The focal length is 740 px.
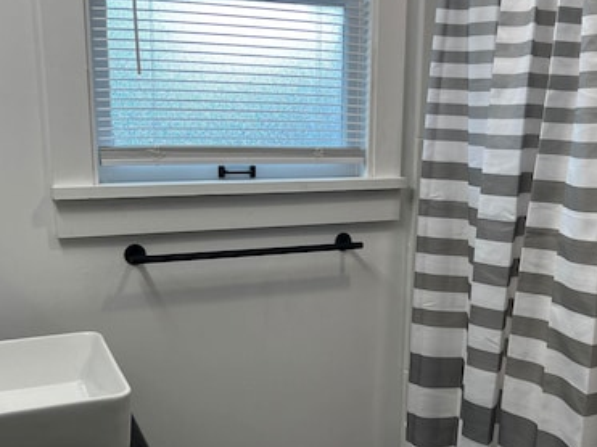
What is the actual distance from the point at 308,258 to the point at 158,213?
0.40 metres

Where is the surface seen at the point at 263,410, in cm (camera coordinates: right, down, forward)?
(-9, 48, 190)

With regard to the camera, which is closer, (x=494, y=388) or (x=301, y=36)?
(x=494, y=388)

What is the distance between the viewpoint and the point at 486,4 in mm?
1558

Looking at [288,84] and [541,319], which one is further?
[288,84]

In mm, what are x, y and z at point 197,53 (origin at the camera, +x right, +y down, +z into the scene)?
(-223, -377, 1722)

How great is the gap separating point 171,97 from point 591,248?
3.21ft

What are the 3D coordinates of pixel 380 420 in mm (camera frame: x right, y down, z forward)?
(231, 556, 2044)

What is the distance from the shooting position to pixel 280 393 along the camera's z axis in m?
1.91

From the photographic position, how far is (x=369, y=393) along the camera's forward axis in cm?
201

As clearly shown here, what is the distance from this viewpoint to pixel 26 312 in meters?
1.63

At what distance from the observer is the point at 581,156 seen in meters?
1.21

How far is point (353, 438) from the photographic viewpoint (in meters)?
2.02

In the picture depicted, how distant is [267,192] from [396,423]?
2.59 feet

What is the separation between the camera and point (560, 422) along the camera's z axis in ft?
4.21

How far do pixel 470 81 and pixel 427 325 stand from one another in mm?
565

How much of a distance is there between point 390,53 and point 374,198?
0.36 metres

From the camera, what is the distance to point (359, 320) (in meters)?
1.96

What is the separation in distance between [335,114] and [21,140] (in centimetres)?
73

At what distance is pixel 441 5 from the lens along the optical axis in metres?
1.67
